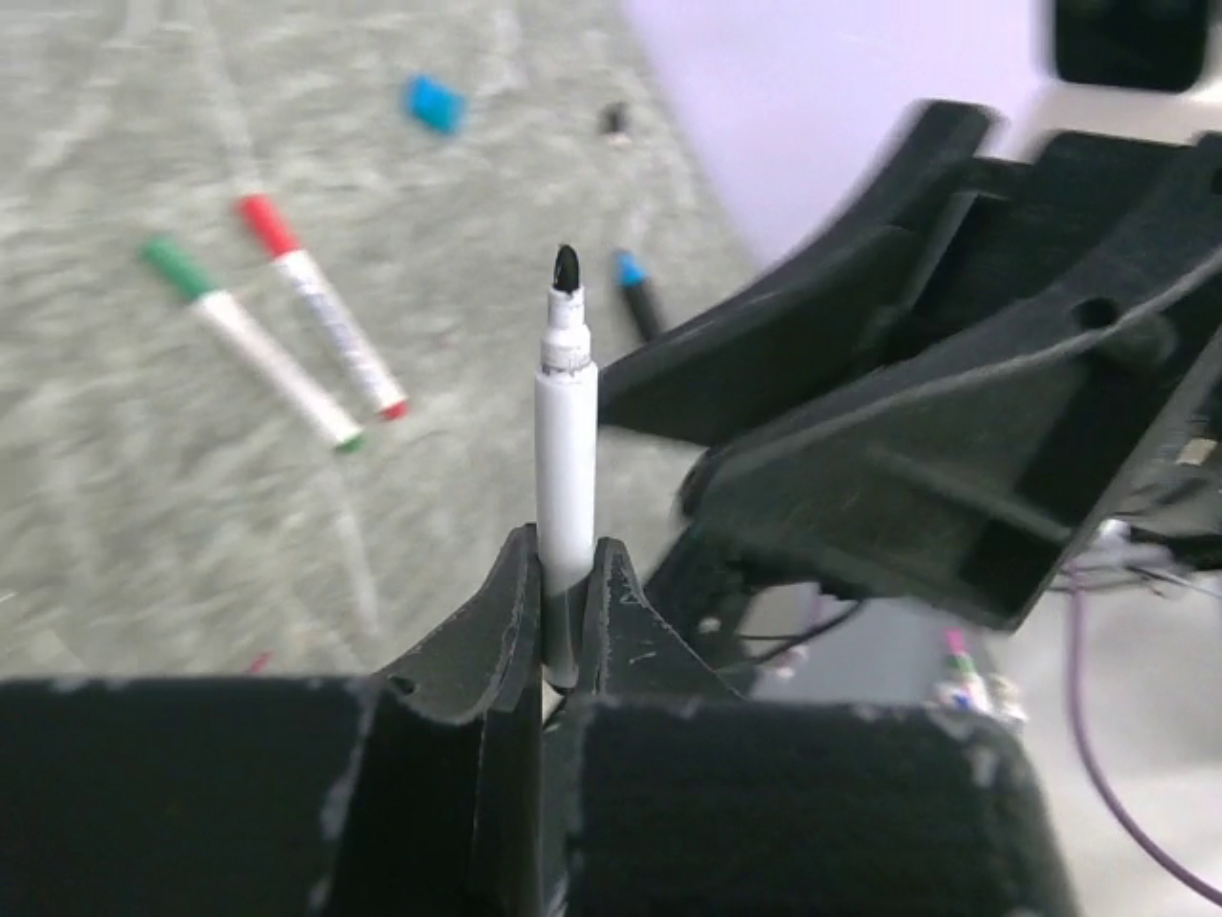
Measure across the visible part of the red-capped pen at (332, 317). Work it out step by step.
Actual span ≈ 12.4 cm
Edges: (246, 195), (401, 415)
Apparent span = √((401 - 246)² + (415 - 195)²) = 269 px
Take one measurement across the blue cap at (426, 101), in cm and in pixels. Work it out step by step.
Actual span ≈ 3.5 cm
Edges: (407, 92), (461, 119)
Apparent span = √((461 - 407)² + (119 - 92)²) = 60 px
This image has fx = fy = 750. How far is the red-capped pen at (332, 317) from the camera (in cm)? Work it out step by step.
Depth = focal length · actual span / apparent span = 750 · 12.4 / 269 = 34.6 cm
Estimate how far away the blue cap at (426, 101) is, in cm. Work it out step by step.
Depth = focal length · actual span / apparent span = 750 · 3.5 / 60 = 43.8 cm
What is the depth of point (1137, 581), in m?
0.692
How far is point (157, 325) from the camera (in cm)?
31.2
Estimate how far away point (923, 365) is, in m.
0.134
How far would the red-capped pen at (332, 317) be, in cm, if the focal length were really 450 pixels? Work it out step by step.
Depth = focal length · actual span / apparent span = 450 · 12.4 / 269 = 20.7 cm
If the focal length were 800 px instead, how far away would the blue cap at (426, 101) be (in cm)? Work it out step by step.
Depth = focal length · actual span / apparent span = 800 · 3.5 / 60 = 46.7 cm
